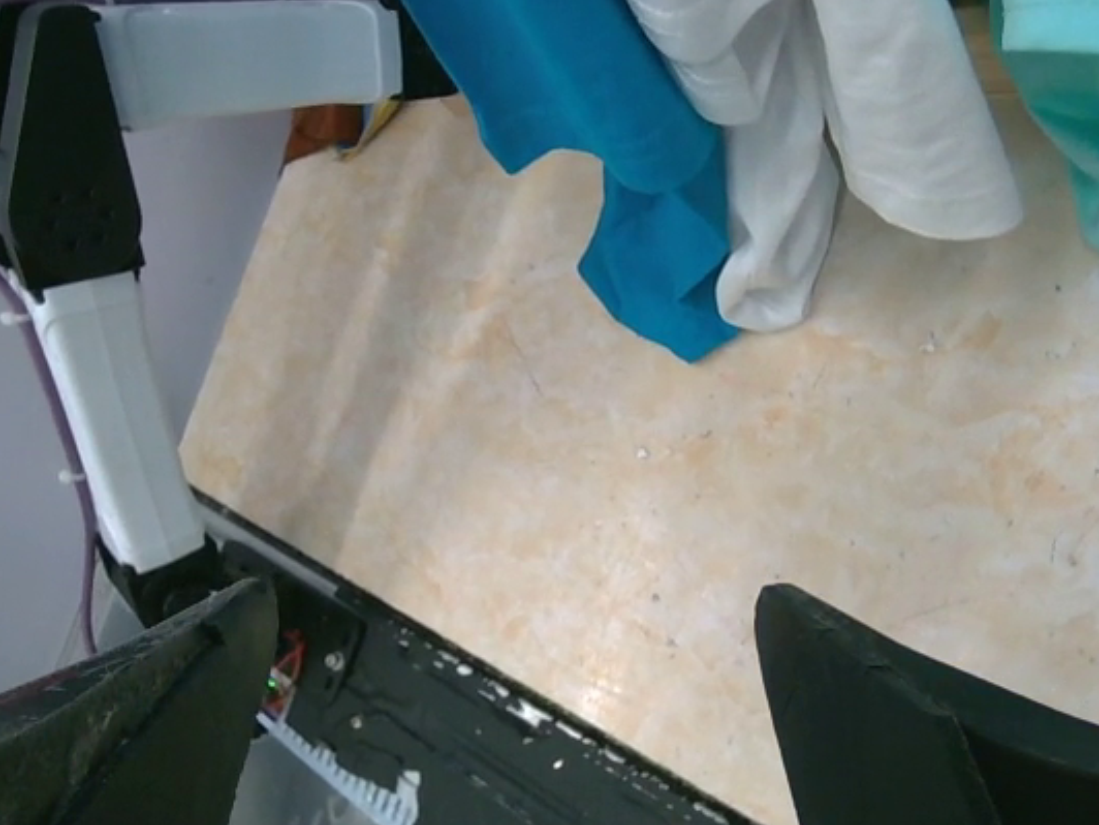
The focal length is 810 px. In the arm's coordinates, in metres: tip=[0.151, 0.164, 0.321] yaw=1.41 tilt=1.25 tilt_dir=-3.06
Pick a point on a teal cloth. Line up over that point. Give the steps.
Teal cloth: pixel (1069, 71)
Going straight down, the gripper lands at: (886, 685)
Error right in the picture: about 0.122 m
Error up in the picture: about 0.260 m
Picture right, in the arm's axes = (cos(yaw), sin(yaw)) = (cos(1.41), sin(1.41)) = (0.160, 0.987)
Picture up, in the arm's axes = (-sin(yaw), cos(yaw)) = (-0.987, 0.160)
Move = error right * picture right + error up * picture up = 0.122 * (0.160, 0.987) + 0.260 * (-0.987, 0.160) = (-0.237, 0.162) m
Goal = tip + move = (0.151, 0.164) + (-0.237, 0.162) = (-0.086, 0.326) m
Length of the move = sqrt((-0.237)^2 + 0.162^2) = 0.287 m
Lined up already (within 0.02 m)? 0.287 >= 0.02, so no
